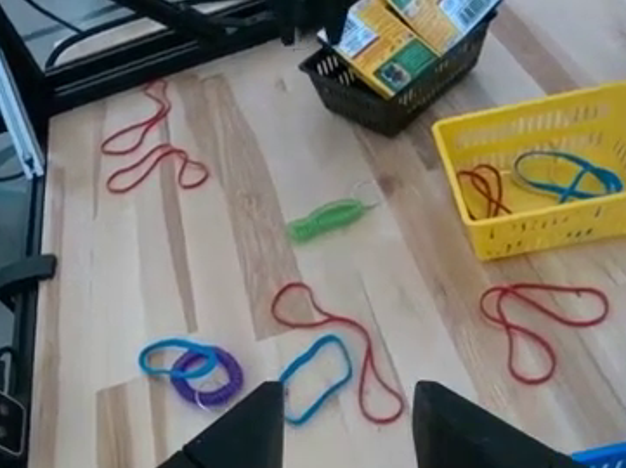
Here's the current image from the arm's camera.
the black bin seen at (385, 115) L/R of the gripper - Right.
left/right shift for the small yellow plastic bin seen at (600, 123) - Right by 9 in.
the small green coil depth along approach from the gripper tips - 15 in.
